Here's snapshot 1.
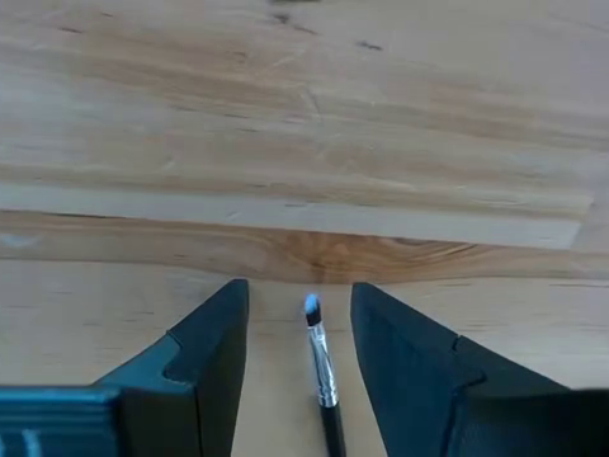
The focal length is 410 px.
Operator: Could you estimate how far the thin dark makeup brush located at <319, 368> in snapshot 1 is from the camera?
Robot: 128 mm
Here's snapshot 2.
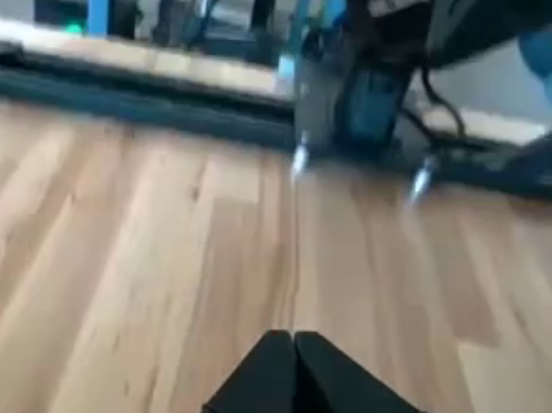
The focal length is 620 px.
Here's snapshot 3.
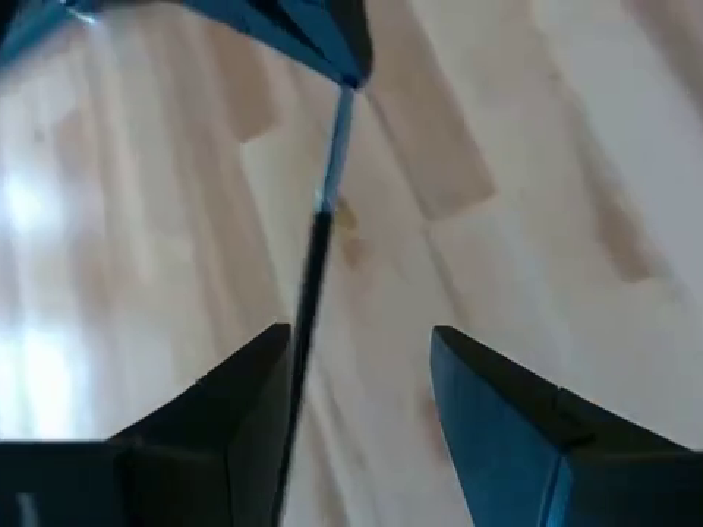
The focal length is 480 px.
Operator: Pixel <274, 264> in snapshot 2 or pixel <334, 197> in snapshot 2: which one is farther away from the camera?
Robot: pixel <334, 197> in snapshot 2
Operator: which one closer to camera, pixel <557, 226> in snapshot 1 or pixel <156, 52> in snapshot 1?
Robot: pixel <156, 52> in snapshot 1
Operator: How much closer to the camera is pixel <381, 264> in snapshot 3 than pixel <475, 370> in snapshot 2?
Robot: 113 mm
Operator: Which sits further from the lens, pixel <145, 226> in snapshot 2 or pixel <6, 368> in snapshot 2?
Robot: pixel <145, 226> in snapshot 2
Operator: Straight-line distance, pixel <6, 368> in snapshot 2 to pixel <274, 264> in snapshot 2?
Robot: 182 mm
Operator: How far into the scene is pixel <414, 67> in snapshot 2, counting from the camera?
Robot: 519 mm
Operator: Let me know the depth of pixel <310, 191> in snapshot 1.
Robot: 103 mm
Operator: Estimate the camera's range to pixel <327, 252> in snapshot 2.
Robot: 436 mm
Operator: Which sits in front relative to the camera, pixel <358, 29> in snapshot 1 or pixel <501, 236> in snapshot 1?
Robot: pixel <358, 29> in snapshot 1
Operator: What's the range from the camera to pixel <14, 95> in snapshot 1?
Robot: 77 mm
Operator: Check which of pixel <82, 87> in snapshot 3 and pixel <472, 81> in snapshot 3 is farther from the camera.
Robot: pixel <82, 87> in snapshot 3
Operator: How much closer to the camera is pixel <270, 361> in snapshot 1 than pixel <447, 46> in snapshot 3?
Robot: 138 mm
